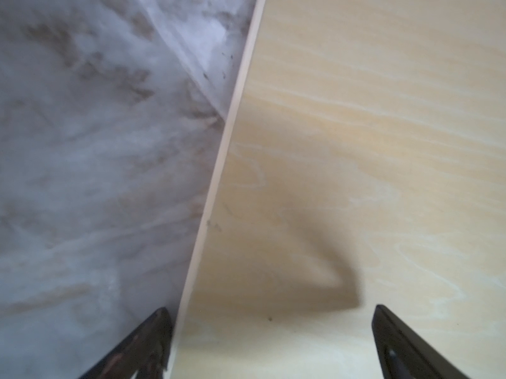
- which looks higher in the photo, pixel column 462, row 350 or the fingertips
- the fingertips
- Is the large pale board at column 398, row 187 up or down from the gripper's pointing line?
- up
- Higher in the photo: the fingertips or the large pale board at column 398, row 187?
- the large pale board at column 398, row 187
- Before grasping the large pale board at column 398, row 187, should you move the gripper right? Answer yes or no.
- yes
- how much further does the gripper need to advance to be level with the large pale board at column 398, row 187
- 0.032 m
